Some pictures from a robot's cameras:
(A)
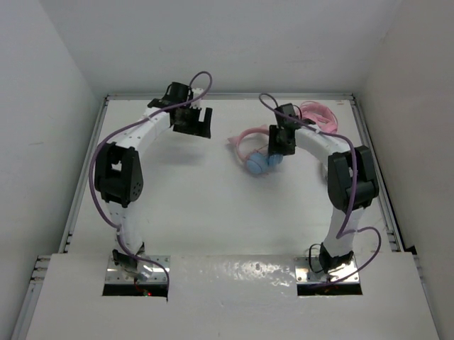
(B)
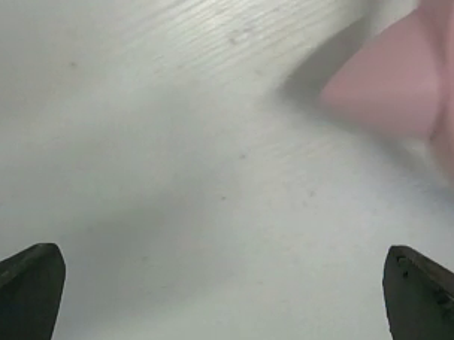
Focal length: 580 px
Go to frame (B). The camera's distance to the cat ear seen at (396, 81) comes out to 21.0 cm.
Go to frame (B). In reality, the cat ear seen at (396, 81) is 3.9 cm wide.
